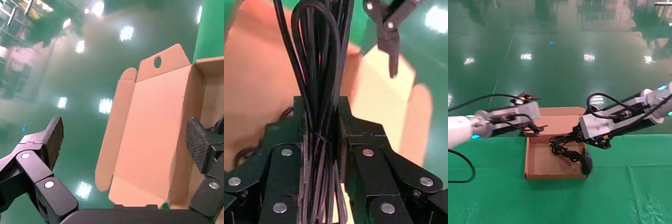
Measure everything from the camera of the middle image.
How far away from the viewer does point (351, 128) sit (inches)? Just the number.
5.1
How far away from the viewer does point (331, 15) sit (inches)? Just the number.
5.2
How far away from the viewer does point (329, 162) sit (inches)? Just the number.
5.7
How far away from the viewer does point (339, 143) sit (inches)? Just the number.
5.5
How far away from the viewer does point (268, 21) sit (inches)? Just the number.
17.7
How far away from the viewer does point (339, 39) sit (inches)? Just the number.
5.3
